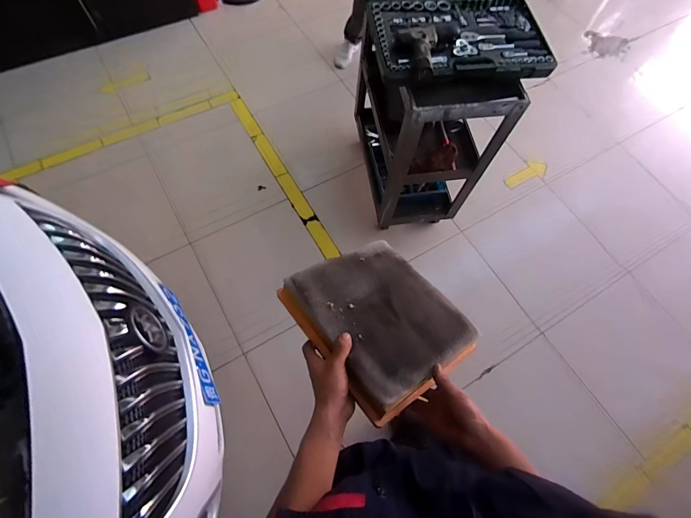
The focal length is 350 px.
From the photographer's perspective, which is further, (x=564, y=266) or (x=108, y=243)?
(x=564, y=266)

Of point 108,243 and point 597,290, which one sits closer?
point 108,243

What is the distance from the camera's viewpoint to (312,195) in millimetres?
1882

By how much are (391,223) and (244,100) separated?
1231mm

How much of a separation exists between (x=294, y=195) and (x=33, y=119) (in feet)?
5.086

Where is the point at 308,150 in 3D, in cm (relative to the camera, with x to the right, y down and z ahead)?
(-20.7, -61.0, 196.7)

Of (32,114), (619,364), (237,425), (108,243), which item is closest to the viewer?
(108,243)

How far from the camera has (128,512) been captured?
691 millimetres

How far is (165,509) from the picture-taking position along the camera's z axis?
78.0 cm

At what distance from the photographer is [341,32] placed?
2.382 metres

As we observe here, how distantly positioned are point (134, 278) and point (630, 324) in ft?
7.012

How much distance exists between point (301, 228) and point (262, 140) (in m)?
0.608

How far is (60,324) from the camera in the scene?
2.517 ft

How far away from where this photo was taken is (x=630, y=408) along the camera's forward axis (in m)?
1.504

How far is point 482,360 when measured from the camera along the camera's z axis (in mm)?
1886

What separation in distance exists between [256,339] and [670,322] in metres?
1.983

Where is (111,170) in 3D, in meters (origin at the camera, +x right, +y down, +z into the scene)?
(-1.224, -0.465, 1.840)

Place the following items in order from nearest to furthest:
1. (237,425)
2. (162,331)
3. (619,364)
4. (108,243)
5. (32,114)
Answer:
1. (162,331)
2. (108,243)
3. (237,425)
4. (619,364)
5. (32,114)

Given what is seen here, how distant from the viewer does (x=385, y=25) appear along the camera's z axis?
43.38 inches

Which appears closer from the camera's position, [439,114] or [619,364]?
[439,114]

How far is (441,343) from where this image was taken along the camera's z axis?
587mm

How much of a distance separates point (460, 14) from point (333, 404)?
1264mm

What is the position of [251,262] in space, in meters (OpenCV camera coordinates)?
(-0.472, 0.019, 1.763)
